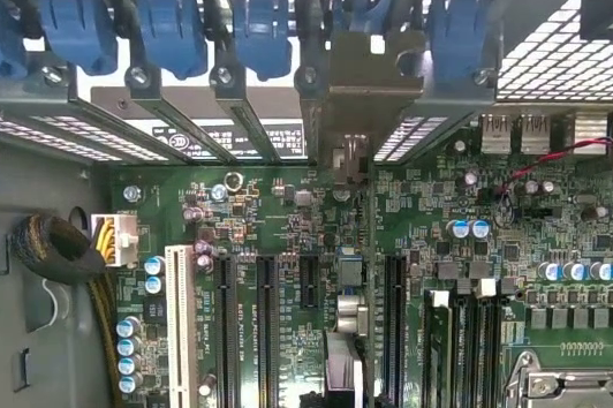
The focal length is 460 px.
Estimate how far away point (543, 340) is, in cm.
22.5
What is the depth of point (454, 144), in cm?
20.6
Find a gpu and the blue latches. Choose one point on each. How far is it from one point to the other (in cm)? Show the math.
Gpu: at (346, 390), depth ≈ 13.1 cm
Blue latches: at (258, 32), depth ≈ 9.4 cm
Gap across the image ≈ 8.7 cm
Depth gap = 13.1 − 9.4 = 3.7 cm
Distance = √(gap across the image² + depth gap²) = √(8.7² + 3.7²) = 9.5 cm
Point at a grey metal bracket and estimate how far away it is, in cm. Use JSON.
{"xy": [355, 90], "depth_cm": 10.6}
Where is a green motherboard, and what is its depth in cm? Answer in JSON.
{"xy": [511, 217], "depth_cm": 21.9}
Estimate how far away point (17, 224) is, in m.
0.161
